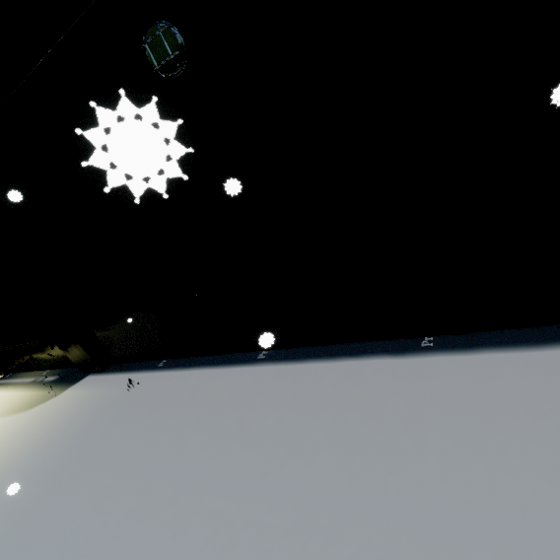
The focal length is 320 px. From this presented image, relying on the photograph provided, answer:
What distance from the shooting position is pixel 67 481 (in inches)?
185

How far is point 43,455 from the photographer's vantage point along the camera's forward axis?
554 centimetres

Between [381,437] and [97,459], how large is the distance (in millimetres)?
4243

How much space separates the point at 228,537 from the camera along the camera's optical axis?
118 inches

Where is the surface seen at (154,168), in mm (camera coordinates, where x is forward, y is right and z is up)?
(622, -247, 221)

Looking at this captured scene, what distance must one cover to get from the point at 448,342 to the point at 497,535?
6.54 ft

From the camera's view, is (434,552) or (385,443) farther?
(385,443)

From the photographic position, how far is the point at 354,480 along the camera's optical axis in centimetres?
294

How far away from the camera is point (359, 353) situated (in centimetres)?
433

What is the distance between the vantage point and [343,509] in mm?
2777

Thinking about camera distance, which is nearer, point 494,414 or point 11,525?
point 494,414

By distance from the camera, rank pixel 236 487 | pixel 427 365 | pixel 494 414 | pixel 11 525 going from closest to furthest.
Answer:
pixel 494 414, pixel 236 487, pixel 427 365, pixel 11 525

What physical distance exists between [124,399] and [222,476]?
3.28m

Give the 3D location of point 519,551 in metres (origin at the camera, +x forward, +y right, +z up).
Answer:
(2.10, 1.59, -1.80)

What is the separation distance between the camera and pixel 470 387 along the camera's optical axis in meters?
3.22

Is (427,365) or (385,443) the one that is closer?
(385,443)

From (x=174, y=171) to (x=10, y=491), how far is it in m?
6.24

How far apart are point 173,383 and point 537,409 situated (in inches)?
205

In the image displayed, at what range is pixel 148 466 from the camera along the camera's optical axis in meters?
4.22

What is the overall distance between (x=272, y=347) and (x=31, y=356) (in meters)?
7.91

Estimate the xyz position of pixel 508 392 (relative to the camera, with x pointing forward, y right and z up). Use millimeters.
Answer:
(3004, 2188, -1079)

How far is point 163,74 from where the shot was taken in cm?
325

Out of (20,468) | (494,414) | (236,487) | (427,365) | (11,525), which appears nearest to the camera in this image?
(494,414)
